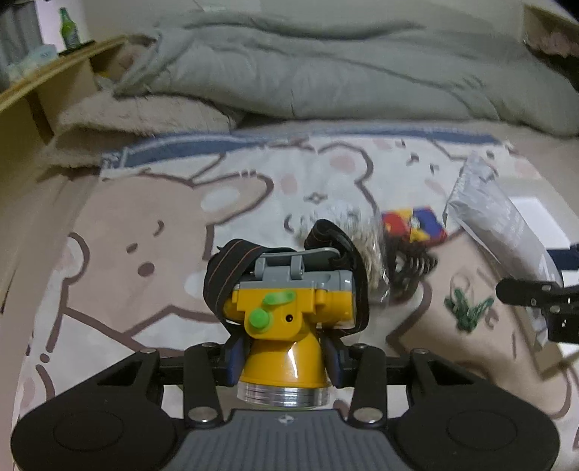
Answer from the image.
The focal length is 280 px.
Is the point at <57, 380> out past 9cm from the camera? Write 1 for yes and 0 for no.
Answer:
1
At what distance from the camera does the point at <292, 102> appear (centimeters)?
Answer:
62.4cm
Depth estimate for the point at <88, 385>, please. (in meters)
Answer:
0.057m
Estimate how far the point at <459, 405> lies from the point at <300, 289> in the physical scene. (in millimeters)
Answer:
82mm
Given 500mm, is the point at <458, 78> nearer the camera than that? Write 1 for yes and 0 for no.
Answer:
0
